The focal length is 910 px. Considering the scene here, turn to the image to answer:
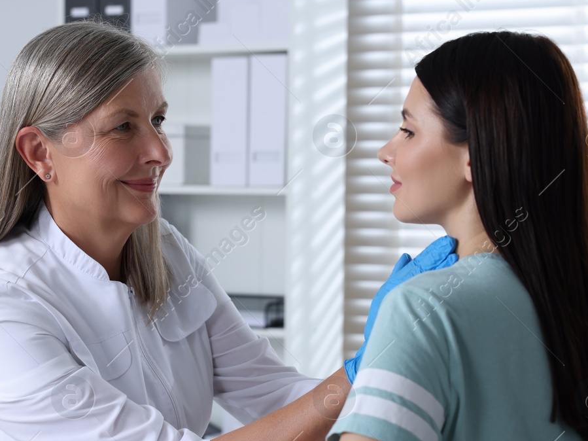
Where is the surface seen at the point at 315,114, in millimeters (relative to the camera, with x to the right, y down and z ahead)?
(59, -297, 2619)

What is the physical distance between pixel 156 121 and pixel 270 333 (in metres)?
1.16

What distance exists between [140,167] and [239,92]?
1.12 metres

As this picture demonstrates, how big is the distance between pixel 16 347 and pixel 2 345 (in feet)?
0.07

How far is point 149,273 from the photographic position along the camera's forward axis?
1593mm

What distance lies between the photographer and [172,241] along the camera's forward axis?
1.77 m

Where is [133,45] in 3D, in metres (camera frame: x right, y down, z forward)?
(-0.27, -0.29, 1.54)

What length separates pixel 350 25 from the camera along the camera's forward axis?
2861 millimetres

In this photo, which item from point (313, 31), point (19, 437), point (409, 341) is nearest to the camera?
point (409, 341)

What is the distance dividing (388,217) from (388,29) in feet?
1.86

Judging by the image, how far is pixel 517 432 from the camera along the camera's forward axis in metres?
0.94

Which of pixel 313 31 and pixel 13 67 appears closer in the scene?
pixel 13 67

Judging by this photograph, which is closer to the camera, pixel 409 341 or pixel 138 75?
pixel 409 341

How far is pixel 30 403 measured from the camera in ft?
4.04

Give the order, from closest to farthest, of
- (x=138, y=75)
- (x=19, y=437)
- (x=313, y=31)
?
(x=19, y=437) → (x=138, y=75) → (x=313, y=31)

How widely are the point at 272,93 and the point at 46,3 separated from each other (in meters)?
1.04

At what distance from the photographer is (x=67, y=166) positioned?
59.4 inches

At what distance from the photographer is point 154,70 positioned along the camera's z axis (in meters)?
1.57

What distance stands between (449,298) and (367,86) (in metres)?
1.97

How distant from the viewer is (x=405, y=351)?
92cm

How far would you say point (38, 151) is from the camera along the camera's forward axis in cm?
152

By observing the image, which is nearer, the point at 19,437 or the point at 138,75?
the point at 19,437

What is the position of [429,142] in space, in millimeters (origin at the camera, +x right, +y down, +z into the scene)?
(156, -89, 1091)
